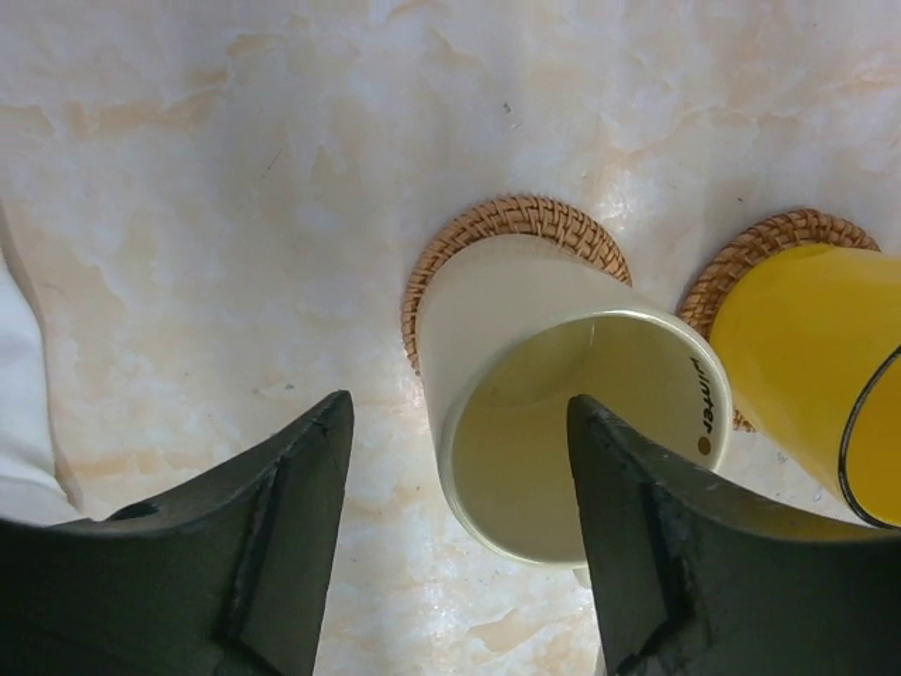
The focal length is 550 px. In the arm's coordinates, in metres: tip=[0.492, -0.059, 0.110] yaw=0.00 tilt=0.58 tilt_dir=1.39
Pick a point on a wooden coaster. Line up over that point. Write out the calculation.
Wooden coaster: at (803, 226)
Going straight down, the gripper lands at: (461, 409)
Gap right in the picture: about 0.158 m
Gap up in the picture: about 0.038 m
Picture right, in the arm's axes = (cos(yaw), sin(yaw)) = (cos(0.00), sin(0.00)) = (1.000, 0.000)
Picture up, in the arm's axes = (-sin(yaw), cos(yaw)) = (0.000, 1.000)
Move = gap right * picture right + gap up * picture up = 0.158 * (1.000, 0.000) + 0.038 * (0.000, 1.000) = (0.158, 0.038) m
Target = tip + move = (0.492, -0.059) + (0.158, 0.038) = (0.650, -0.021) m
Distance to move = sqrt(0.158^2 + 0.038^2) = 0.163 m
Lined up before the move (within 0.02 m)? 0.163 >= 0.02, so no
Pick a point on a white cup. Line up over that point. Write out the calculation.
White cup: at (524, 330)
Going straight down, the gripper lands at: (461, 409)
Gap right in the picture: about 0.014 m
Gap up in the picture: about 0.025 m
Picture right, in the arm's axes = (cos(yaw), sin(yaw)) = (cos(0.00), sin(0.00)) = (1.000, 0.000)
Picture up, in the arm's axes = (-sin(yaw), cos(yaw)) = (0.000, 1.000)
Move = gap right * picture right + gap up * picture up = 0.014 * (1.000, 0.000) + 0.025 * (0.000, 1.000) = (0.014, 0.025) m
Target = tip + move = (0.492, -0.059) + (0.014, 0.025) = (0.506, -0.034) m
Distance to move = sqrt(0.014^2 + 0.025^2) = 0.029 m
Lined up before the move (within 0.02 m)? 0.029 >= 0.02, so no
